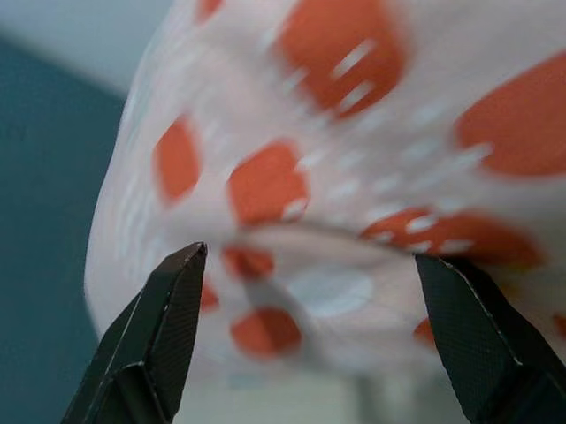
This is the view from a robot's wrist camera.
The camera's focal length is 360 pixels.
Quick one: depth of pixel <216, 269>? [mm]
133 mm
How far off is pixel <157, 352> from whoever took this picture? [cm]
7.1 cm
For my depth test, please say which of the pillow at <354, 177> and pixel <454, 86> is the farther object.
the pillow at <354, 177>
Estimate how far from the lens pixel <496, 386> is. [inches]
2.8 in
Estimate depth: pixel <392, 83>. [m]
0.071 m
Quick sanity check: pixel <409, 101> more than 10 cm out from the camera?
no
